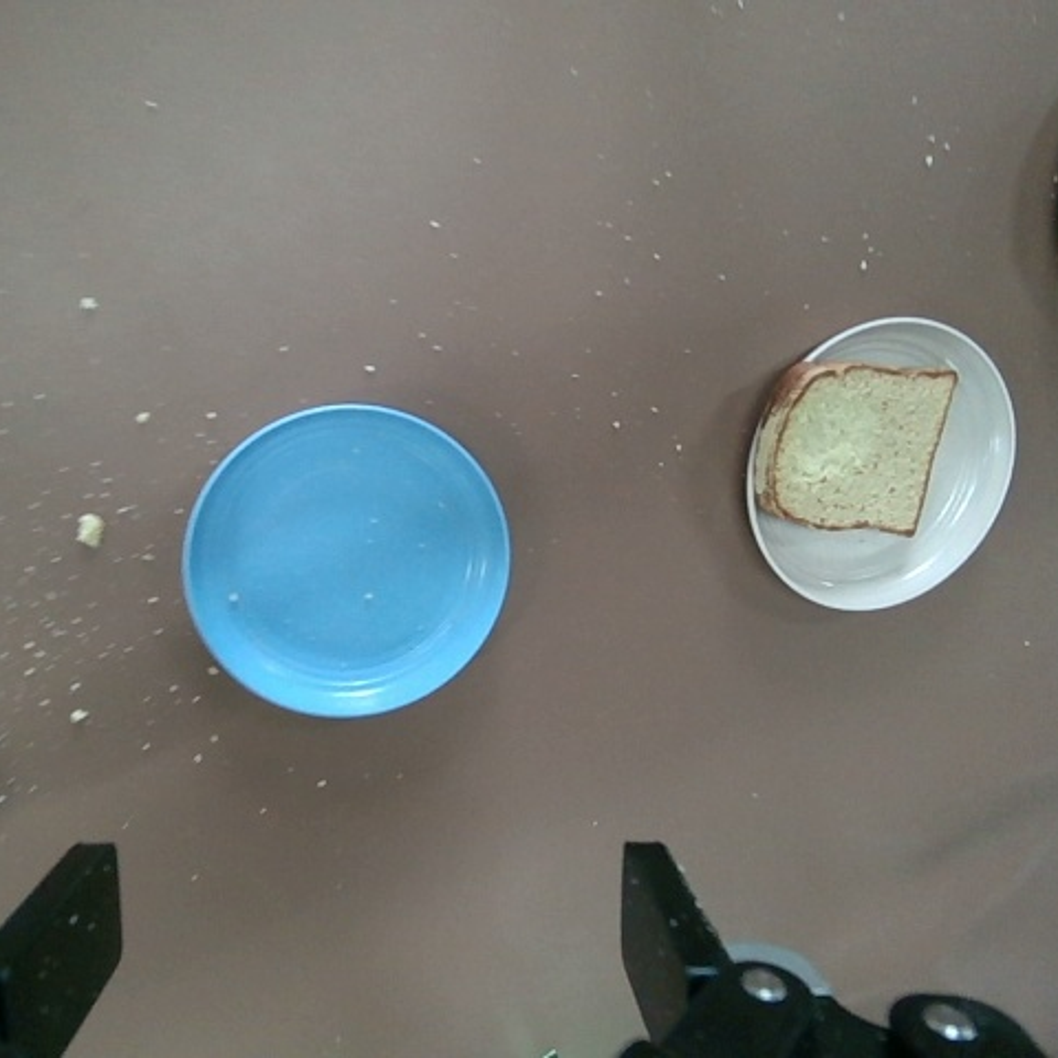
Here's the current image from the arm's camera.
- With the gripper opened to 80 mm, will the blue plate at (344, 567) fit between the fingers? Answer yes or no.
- no
